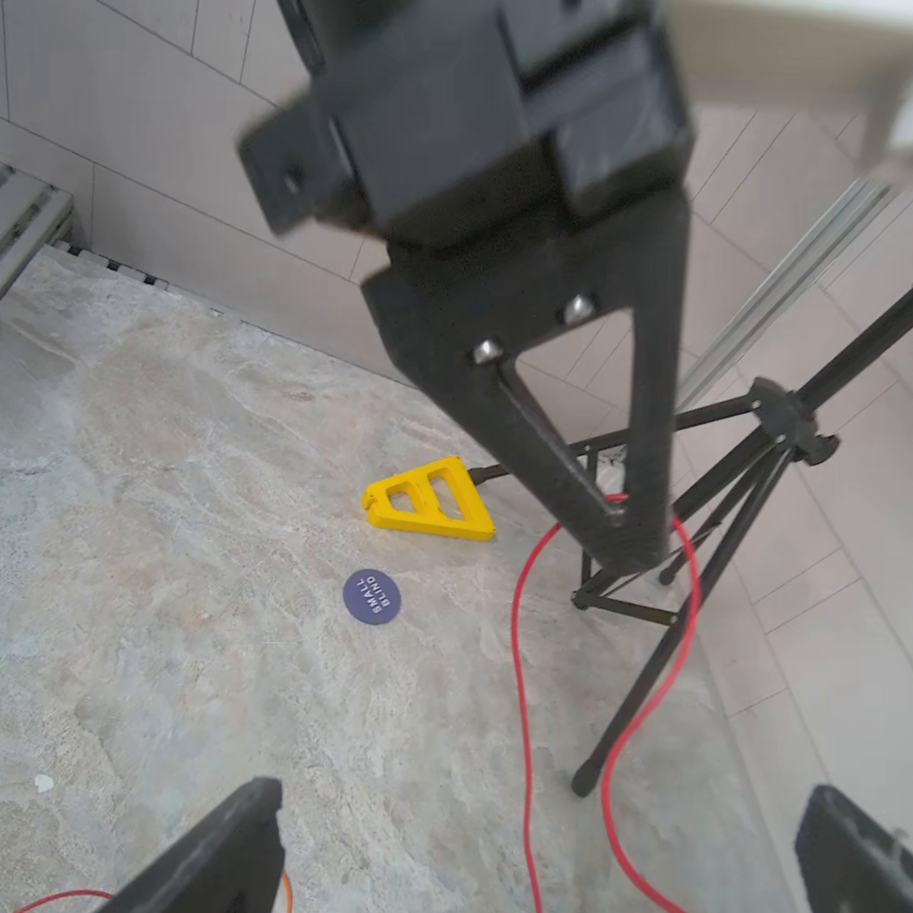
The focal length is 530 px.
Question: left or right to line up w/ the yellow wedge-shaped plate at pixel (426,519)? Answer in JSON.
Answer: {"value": "left"}

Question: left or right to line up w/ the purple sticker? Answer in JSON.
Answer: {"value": "left"}

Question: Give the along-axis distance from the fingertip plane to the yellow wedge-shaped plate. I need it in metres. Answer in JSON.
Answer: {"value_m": 0.402}

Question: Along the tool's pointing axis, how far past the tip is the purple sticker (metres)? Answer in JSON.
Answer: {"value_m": 0.311}

